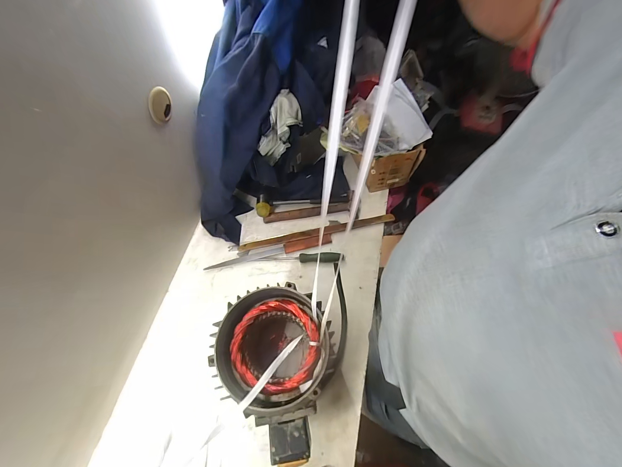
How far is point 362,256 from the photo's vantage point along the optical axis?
656 millimetres

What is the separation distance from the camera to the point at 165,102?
496 millimetres

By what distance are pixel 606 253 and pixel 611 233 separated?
0.013m

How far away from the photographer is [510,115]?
1645 millimetres

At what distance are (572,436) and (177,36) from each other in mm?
1335

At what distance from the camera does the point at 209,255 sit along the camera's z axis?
25.86 inches

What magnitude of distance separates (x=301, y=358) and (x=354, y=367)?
0.122 meters

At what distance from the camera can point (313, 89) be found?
0.528 m

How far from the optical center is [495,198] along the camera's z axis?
28.9 cm

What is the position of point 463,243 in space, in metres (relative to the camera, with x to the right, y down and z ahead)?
(0.183, 0.012, 0.323)

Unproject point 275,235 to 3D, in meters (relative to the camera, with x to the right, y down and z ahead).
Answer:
(-0.090, 0.006, 0.683)

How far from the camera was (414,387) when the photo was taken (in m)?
0.362

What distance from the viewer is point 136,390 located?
54.3cm

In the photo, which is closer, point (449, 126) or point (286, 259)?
point (286, 259)

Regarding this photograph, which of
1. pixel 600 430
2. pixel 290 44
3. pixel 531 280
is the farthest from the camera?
pixel 290 44

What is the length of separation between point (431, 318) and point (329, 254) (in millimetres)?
308

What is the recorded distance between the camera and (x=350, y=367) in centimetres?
56.3

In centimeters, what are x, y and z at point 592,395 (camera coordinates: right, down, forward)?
(18.2, 10.5, 17.4)

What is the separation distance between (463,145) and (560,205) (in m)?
1.652

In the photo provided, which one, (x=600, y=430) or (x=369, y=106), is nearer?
(x=600, y=430)

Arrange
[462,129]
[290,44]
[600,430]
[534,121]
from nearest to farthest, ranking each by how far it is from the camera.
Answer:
[600,430]
[534,121]
[290,44]
[462,129]

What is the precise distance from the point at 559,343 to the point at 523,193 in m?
0.142
